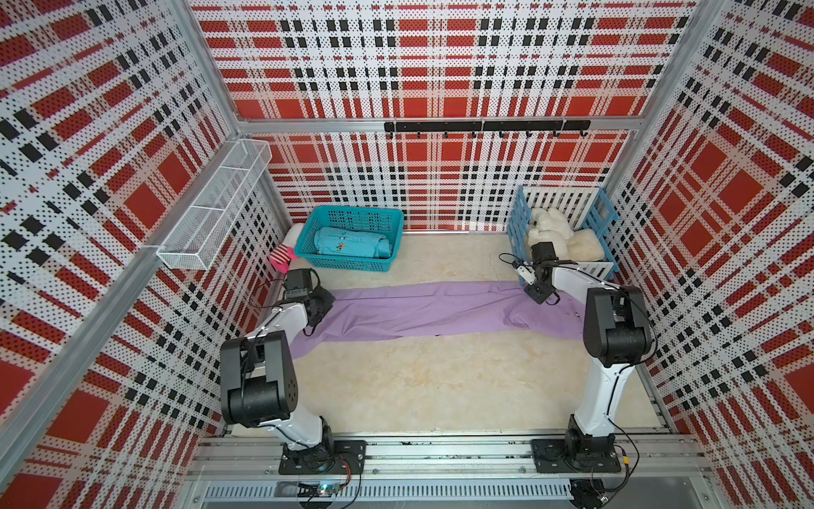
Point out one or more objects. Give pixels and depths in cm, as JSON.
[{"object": "black hook rail", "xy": [557, 126], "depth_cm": 90.6}, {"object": "folded teal garment", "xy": [333, 240], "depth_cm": 109.8}, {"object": "teal plastic basket", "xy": [333, 238], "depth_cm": 110.0}]
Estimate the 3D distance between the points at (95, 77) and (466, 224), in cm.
105.7
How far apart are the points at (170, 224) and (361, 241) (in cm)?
53.5
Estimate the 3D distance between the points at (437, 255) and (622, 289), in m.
0.677
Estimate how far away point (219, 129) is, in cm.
86.6
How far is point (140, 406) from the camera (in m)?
0.616
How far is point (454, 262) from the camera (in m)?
1.161
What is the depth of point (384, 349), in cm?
94.4
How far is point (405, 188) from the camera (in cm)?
114.1
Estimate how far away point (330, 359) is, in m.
0.917
